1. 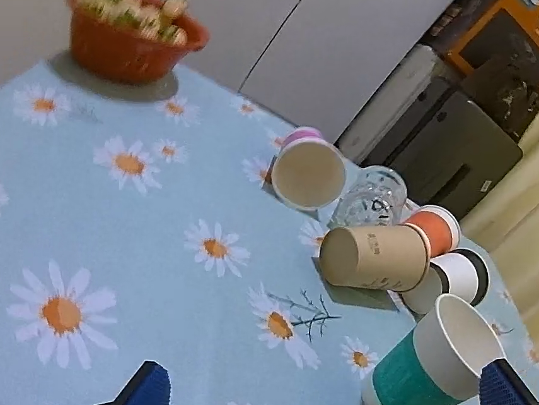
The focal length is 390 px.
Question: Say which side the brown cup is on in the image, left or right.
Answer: right

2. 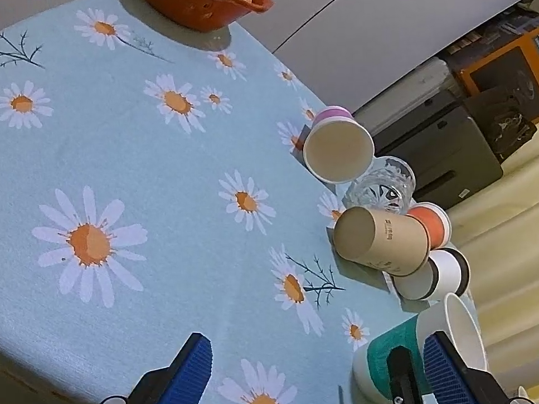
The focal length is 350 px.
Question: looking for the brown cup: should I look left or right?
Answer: right

